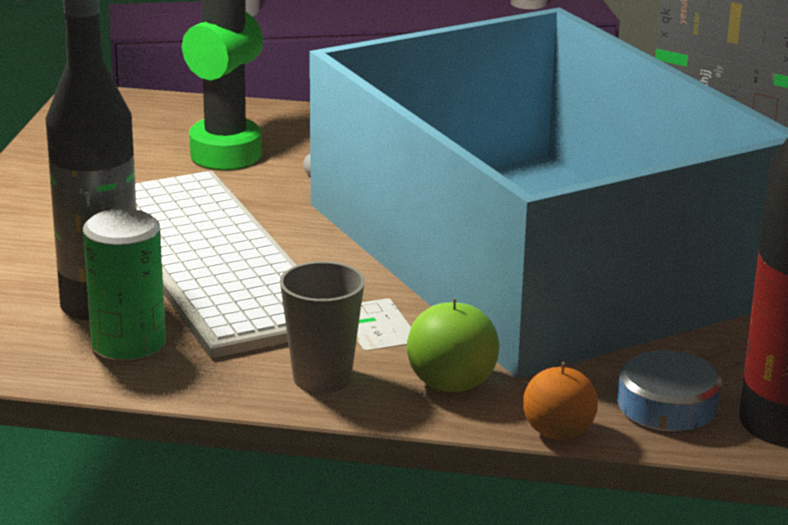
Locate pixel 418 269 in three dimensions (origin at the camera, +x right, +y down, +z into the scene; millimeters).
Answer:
(23, 7, 1683)

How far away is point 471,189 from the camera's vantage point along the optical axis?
156.0 centimetres

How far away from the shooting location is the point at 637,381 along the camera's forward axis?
1.490m

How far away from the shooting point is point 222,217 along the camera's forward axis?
1.800 metres

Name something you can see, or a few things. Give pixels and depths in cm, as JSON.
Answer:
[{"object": "bottle", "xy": [85, 151], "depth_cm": 156.3}, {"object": "card", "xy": [382, 326], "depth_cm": 163.8}]

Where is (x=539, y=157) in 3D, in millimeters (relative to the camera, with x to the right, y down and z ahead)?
(161, -116, 1981)

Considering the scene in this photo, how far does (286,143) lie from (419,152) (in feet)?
1.339

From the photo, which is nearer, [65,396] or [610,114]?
[65,396]

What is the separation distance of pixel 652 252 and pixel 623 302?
0.051 m

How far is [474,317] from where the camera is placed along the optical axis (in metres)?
1.512

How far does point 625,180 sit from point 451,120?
40.7 centimetres

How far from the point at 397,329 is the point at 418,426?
16.4 centimetres

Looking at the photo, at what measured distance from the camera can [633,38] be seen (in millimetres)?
4316

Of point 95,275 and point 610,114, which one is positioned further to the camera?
point 610,114

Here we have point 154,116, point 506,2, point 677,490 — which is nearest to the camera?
point 677,490

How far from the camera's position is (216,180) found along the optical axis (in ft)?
6.192

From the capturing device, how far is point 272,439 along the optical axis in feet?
4.900

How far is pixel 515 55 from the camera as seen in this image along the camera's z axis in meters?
1.907
